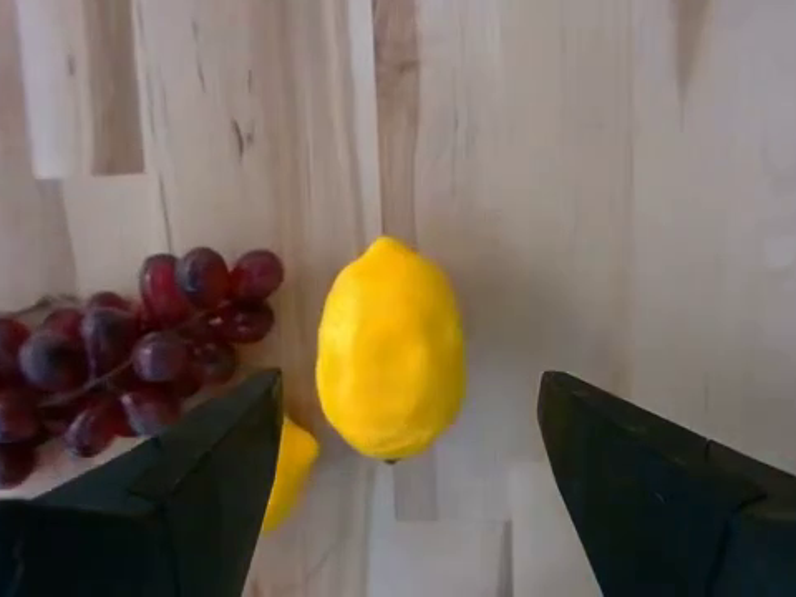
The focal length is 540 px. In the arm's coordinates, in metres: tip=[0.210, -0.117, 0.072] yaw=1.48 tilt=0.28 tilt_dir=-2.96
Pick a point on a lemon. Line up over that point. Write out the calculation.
Lemon: at (390, 368)
Where the gripper would land: (422, 360)
Error right in the image ≈ -0.009 m
Error up in the image ≈ -0.002 m
Image right, in the arm's axes = (cos(yaw), sin(yaw)) = (cos(1.48), sin(1.48)) = (0.091, 0.996)
Image up, in the arm's axes = (-sin(yaw), cos(yaw)) = (-0.996, 0.091)
Move = error right * image right + error up * image up = -0.009 * (0.091, 0.996) + (-0.002) * (-0.996, 0.091) = (0.001, -0.009) m
Target = tip + move = (0.210, -0.117) + (0.001, -0.009) = (0.211, -0.126) m
Length of the move = sqrt(0.001^2 + (-0.009)^2) = 0.009 m
Lined up already (within 0.02 m)? 0.009 < 0.02, so yes
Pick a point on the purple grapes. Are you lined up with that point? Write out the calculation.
Purple grapes: at (37, 373)
Where the gripper would land: (422, 360)
Error right in the image ≈ -0.120 m
Error up in the image ≈ -0.007 m
Image right, in the arm's axes = (cos(yaw), sin(yaw)) = (cos(1.48), sin(1.48)) = (0.091, 0.996)
Image up, in the arm's axes = (-sin(yaw), cos(yaw)) = (-0.996, 0.091)
Move = error right * image right + error up * image up = -0.120 * (0.091, 0.996) + (-0.007) * (-0.996, 0.091) = (-0.004, -0.120) m
Target = tip + move = (0.210, -0.117) + (-0.004, -0.120) = (0.206, -0.237) m
Length of the move = sqrt((-0.004)^2 + (-0.120)^2) = 0.120 m
Lined up (within 0.02 m)? 0.120 >= 0.02, so no
